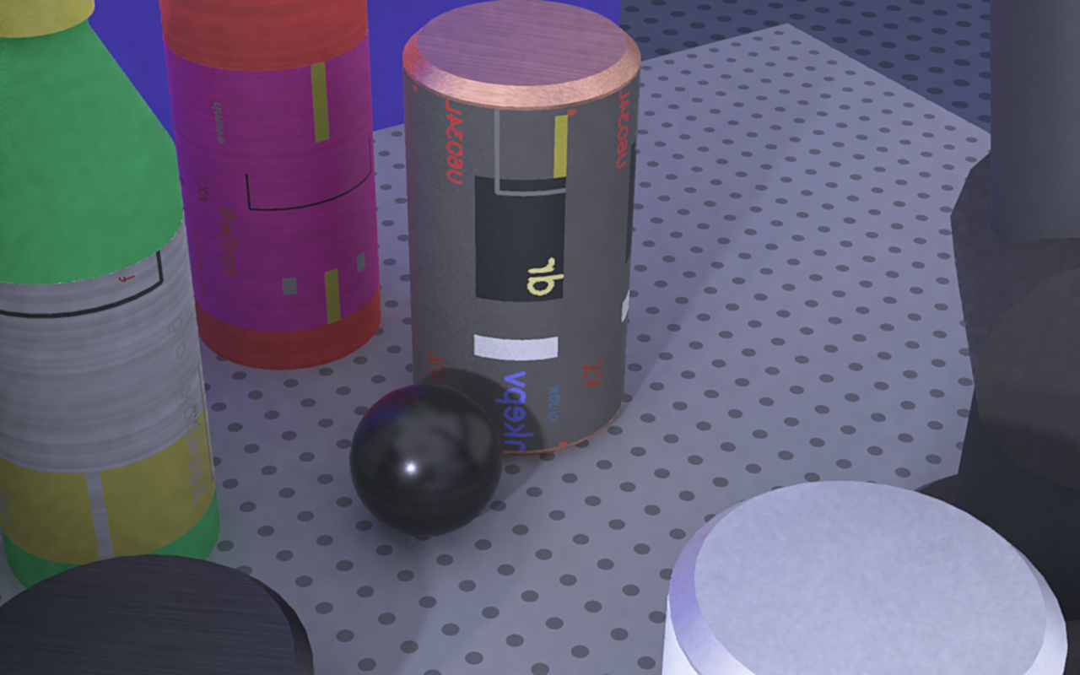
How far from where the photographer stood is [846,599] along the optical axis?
0.279 metres

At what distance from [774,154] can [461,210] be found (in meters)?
0.244

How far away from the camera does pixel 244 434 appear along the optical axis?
0.515m

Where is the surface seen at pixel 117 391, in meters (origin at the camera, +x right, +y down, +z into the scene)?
(-0.104, 0.013, 0.417)

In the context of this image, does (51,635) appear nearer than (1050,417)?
No

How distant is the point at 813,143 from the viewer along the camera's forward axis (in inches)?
26.82

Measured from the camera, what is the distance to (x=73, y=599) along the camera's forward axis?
403 mm

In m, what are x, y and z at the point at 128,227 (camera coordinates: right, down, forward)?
(-0.097, -0.026, 0.397)

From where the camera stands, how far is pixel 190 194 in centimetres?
52.2

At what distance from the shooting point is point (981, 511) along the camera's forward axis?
0.398m

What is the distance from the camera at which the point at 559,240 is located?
464mm

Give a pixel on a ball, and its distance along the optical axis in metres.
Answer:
(425,460), 0.450 metres

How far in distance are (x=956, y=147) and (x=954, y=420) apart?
189 mm

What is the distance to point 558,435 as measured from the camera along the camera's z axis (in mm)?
502

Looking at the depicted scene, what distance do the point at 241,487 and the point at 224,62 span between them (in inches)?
4.86

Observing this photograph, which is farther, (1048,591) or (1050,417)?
(1050,417)

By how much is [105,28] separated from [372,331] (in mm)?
284

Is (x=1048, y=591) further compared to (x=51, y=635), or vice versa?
(x=51, y=635)
